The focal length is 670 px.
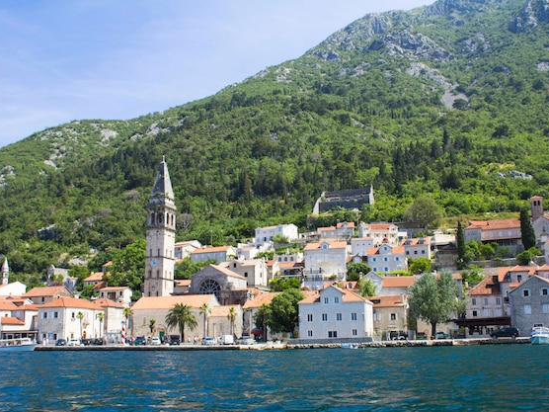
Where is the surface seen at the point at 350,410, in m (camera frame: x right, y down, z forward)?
(2.89, 7.82, 25.68)

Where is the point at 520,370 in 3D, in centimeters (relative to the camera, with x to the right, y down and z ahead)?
(1379, 918, 3740)

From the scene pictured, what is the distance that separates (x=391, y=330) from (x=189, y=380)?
40743 millimetres

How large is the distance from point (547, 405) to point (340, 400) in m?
8.25

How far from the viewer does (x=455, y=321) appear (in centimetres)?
7500

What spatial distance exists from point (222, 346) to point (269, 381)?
1479 inches

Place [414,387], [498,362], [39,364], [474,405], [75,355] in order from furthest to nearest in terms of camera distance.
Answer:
[75,355] > [39,364] > [498,362] > [414,387] > [474,405]

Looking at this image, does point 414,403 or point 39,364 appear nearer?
point 414,403

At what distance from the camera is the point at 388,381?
3427cm

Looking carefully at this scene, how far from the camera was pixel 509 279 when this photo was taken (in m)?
75.5

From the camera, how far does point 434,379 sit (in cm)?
3422

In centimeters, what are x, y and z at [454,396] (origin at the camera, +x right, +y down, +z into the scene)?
(755, 798, 2803)

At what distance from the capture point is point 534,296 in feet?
224

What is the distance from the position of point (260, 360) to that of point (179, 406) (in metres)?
26.3

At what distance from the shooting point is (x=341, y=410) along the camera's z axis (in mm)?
25799

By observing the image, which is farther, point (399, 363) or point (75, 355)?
point (75, 355)

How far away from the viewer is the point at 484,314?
75.3 metres

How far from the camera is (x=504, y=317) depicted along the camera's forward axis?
72.7m

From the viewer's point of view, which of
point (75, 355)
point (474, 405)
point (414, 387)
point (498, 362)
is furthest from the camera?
point (75, 355)

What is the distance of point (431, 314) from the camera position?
7045 centimetres

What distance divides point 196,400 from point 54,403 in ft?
20.2

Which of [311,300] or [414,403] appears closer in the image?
[414,403]

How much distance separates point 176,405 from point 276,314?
160 feet
